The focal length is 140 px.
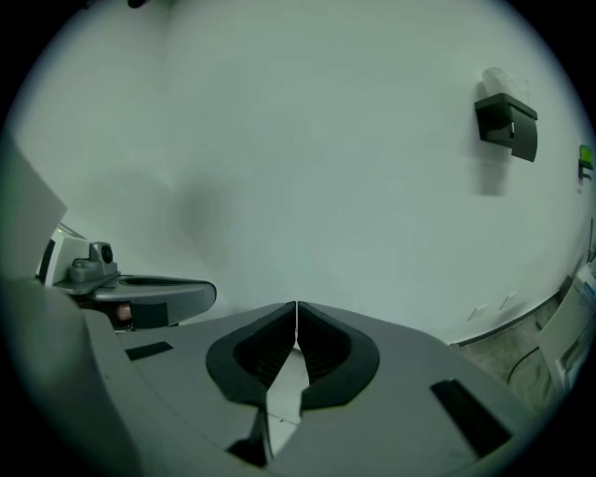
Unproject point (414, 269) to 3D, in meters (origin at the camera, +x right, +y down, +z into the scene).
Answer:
(0.345, 0.102, 0.342)

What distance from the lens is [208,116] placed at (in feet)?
1.04

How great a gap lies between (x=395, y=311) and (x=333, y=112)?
646mm

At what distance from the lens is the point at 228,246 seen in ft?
1.67

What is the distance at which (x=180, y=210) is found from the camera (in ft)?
1.65

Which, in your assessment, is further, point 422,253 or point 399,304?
point 399,304

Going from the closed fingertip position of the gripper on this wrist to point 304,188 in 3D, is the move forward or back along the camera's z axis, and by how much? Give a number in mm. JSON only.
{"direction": "forward", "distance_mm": 237}

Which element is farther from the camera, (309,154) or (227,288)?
(227,288)

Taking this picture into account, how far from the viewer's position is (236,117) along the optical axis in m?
0.30

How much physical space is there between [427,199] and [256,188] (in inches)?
17.68

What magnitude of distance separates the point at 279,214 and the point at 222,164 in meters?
0.24

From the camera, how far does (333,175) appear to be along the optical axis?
0.31 m

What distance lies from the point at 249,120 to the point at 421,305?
803mm

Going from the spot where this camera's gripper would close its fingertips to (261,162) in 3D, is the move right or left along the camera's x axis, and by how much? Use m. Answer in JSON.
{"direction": "left", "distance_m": 0.092}

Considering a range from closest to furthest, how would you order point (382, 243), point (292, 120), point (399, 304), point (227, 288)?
point (292, 120), point (382, 243), point (399, 304), point (227, 288)

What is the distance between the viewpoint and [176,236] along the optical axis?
48.4 cm

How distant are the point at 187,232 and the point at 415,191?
82.0 cm

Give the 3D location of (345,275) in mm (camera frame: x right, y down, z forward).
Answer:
(144, 124, 417)

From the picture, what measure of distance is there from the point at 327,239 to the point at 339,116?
12.05 inches

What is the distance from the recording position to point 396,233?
321 mm

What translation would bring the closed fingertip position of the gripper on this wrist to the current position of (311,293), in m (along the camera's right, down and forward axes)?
(0.054, 0.156, 0.380)

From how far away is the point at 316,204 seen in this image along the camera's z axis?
0.35 meters

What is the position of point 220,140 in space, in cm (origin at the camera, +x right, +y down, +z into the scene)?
(-23.5, -28.5, 34.4)

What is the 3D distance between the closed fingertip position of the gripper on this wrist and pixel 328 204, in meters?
0.28

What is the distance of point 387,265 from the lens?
0.36m

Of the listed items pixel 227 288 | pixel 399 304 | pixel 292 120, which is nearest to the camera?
pixel 292 120
